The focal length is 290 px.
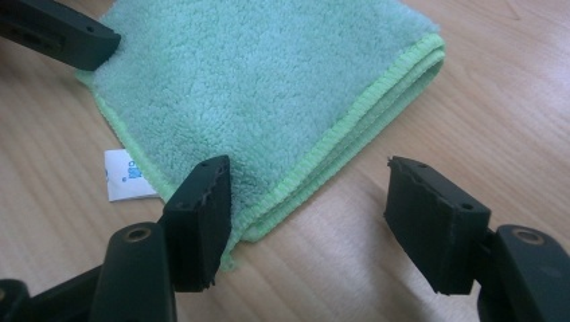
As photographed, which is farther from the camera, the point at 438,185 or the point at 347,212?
the point at 347,212

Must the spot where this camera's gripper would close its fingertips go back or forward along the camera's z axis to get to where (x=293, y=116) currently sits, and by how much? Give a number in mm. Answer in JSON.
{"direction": "back", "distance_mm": 19}

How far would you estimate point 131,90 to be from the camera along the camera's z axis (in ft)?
0.404

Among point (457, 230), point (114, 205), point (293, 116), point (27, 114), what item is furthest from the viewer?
point (27, 114)

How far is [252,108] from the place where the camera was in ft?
0.316

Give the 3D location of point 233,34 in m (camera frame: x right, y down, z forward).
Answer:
(-0.019, -0.046, 0.105)

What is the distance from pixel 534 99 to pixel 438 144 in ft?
0.171

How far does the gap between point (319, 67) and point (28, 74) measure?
0.153 m

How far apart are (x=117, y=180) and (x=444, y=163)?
130mm

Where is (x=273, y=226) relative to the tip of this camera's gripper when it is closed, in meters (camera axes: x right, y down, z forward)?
(-0.013, 0.017, -0.009)

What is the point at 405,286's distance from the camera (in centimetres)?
9.7

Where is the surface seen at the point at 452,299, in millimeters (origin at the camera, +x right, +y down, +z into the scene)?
(55, 45, 94)

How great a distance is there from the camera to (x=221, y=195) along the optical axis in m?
0.081

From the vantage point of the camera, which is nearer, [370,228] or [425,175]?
[425,175]

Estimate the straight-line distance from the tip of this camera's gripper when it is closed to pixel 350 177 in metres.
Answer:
0.018

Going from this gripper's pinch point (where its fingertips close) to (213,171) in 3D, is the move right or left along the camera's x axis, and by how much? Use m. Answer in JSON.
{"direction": "left", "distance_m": 0.029}

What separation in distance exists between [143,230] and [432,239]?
2.63 inches

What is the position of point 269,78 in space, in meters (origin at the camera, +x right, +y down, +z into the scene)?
(-0.005, -0.028, 0.098)

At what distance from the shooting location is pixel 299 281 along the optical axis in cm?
9.9

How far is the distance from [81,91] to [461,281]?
170mm

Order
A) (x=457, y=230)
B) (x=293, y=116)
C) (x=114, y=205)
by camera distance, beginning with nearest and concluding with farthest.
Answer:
(x=457, y=230)
(x=293, y=116)
(x=114, y=205)

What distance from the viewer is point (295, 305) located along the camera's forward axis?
0.096 m

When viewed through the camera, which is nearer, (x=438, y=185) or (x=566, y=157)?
(x=438, y=185)

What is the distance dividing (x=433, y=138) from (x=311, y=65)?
6.4 cm

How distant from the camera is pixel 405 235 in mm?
81

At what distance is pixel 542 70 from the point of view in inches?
5.41

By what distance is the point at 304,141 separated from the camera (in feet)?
0.299
